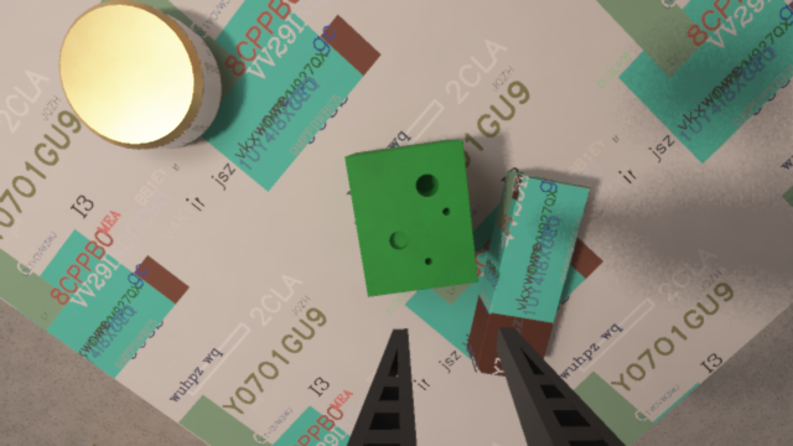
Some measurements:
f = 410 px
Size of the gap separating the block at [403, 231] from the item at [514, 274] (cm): 2
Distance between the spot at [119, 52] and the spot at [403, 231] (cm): 19
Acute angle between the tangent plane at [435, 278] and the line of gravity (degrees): 90
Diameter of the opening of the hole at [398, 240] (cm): 1
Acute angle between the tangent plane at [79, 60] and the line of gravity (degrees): 90
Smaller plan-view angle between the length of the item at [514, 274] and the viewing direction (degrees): 12
